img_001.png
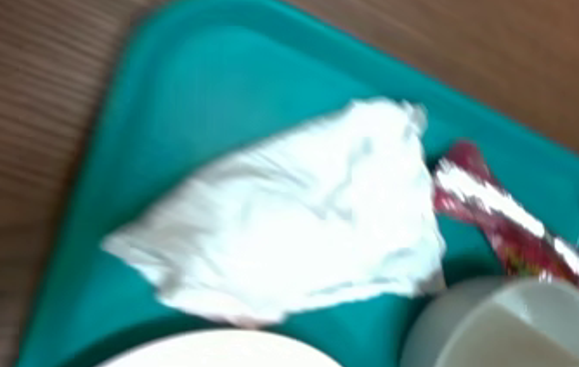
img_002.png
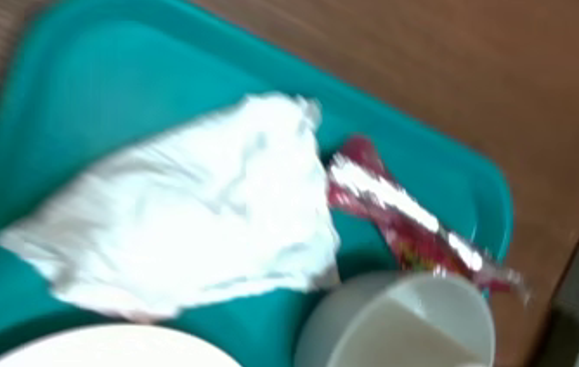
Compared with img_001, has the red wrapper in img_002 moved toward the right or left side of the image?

left

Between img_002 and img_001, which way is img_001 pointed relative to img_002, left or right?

left

